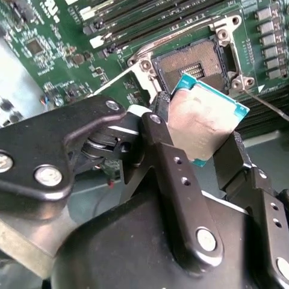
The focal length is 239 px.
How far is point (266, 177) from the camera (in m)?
0.121
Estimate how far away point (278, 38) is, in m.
0.198
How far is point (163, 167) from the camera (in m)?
0.080
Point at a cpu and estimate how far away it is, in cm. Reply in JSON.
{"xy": [204, 117], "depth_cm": 14.2}
